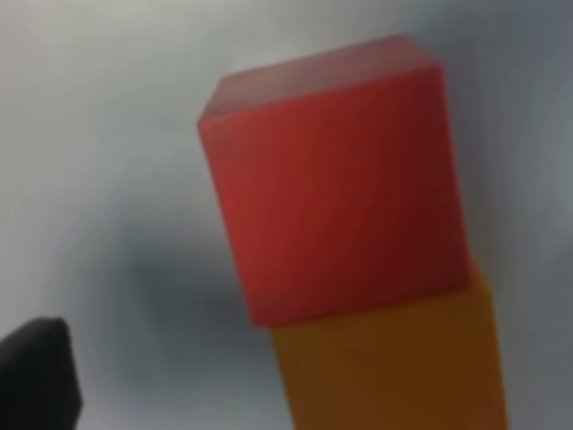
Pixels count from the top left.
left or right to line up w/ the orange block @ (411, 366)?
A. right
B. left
A
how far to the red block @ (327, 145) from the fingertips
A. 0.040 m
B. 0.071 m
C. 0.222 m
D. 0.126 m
A
